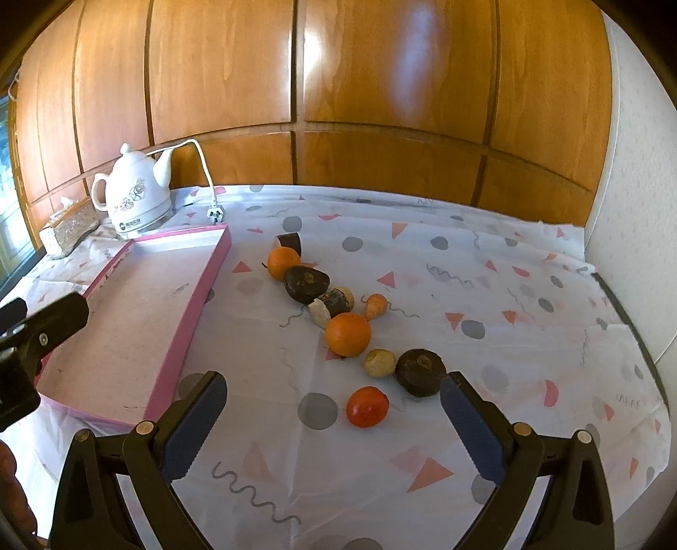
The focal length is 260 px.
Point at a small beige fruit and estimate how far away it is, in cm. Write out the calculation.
Pixel: (380, 363)
Endpoints: (364, 359), (395, 367)
Span in the image = √((395 − 364)² + (367 − 359)²) = 32 px
Physical span ≈ 2.6 cm
Depth = focal length × physical span ÷ span in the image = 260 × 2.6 ÷ 32 = 21.1 cm
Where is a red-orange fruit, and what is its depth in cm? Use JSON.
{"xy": [367, 406], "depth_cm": 16.5}
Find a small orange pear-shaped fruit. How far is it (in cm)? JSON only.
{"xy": [375, 306], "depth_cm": 24.8}
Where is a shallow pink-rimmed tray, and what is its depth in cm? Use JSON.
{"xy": [212, 262], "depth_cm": 28.1}
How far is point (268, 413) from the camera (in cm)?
17.6
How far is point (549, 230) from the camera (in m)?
0.416
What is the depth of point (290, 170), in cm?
49.3
